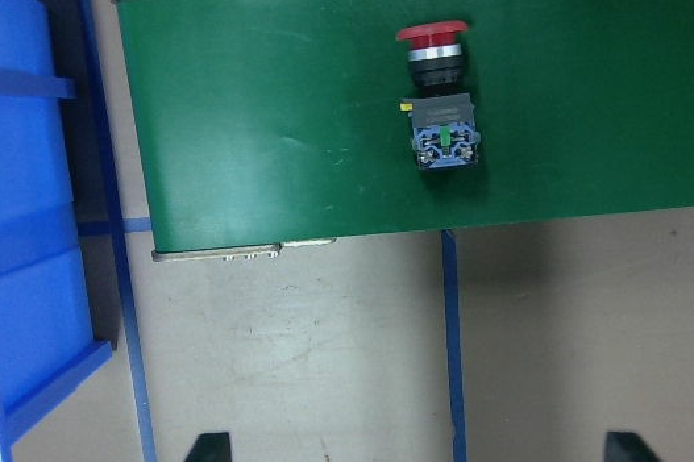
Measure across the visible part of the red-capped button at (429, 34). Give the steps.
Real size ≈ 3.9 cm
Endpoints: (398, 39), (466, 30)
Apparent size = √((466 - 398)² + (39 - 30)²) = 69 px
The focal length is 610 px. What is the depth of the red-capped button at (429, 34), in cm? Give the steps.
Depth = focal length × real size / apparent size = 610 × 3.9 / 69 = 34.5 cm
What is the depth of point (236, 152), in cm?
36.4
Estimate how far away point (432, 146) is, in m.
0.347
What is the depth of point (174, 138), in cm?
36.4
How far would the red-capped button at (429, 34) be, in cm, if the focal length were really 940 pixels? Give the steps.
Depth = focal length × real size / apparent size = 940 × 3.9 / 69 = 53.1 cm
